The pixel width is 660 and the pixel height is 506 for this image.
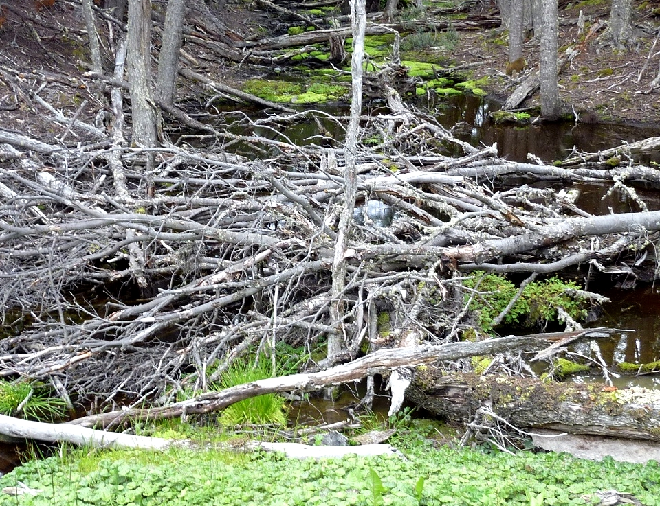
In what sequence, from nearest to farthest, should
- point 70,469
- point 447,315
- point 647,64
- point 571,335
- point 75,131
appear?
point 70,469 → point 571,335 → point 447,315 → point 75,131 → point 647,64

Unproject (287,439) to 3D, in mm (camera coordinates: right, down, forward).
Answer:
(-329, 1454, 4875)

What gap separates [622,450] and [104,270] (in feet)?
18.1

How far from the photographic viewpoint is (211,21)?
18953 millimetres

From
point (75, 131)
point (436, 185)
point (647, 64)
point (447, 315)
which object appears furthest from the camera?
point (647, 64)

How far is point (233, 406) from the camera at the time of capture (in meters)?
5.15

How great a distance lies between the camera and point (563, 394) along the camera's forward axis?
15.1 ft

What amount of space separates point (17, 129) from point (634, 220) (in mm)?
9498

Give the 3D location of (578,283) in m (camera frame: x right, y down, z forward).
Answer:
(2.97, 0.37, 7.50)

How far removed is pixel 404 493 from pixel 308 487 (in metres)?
0.59

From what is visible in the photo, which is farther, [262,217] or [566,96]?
[566,96]

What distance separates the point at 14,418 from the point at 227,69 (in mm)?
14455

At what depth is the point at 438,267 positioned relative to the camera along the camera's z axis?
6.18 meters

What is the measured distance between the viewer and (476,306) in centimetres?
654

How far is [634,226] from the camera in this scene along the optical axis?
6.66 metres

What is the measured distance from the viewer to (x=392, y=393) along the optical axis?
5039mm

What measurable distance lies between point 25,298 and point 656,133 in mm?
12406

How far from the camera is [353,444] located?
475 cm

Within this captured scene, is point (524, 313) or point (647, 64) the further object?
point (647, 64)

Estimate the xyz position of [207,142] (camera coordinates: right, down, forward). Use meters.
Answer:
(-2.38, -2.16, 12.24)

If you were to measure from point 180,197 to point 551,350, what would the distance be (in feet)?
13.8

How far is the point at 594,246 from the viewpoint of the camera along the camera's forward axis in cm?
686

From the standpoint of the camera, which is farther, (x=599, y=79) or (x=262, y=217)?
(x=599, y=79)
